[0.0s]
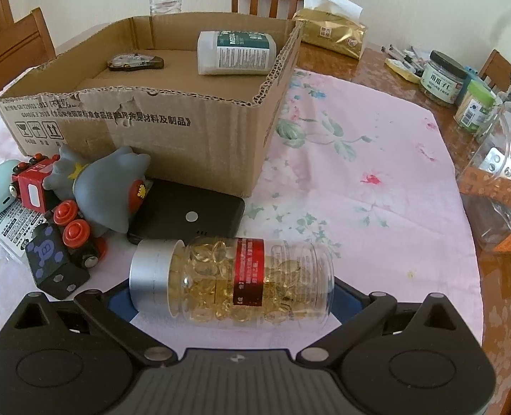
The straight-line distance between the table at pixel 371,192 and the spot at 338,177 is 3.0 cm.
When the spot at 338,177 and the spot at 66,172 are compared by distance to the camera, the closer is the spot at 66,172.
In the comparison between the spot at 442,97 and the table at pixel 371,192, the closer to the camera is the table at pixel 371,192.
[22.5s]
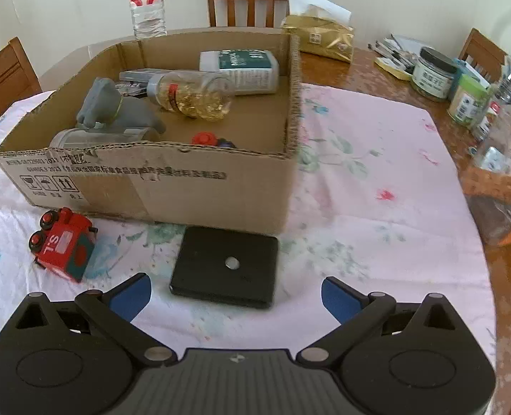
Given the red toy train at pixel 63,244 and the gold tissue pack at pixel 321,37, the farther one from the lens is the gold tissue pack.
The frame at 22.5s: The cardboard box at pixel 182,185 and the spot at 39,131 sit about 18.9 cm from each other.
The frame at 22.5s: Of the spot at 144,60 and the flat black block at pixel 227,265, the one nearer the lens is the flat black block at pixel 227,265.
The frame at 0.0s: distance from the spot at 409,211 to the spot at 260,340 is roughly 15.3 cm
